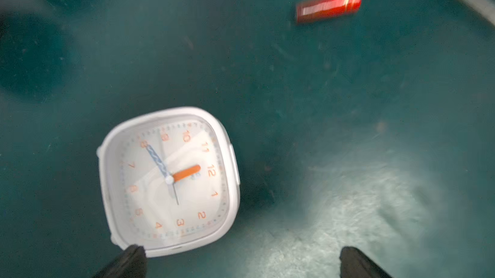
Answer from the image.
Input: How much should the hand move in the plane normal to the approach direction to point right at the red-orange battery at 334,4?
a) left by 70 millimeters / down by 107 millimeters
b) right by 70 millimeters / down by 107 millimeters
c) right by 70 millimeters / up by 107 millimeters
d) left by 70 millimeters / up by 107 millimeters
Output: c)
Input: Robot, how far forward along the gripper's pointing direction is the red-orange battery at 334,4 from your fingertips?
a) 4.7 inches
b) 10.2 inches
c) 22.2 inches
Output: a)
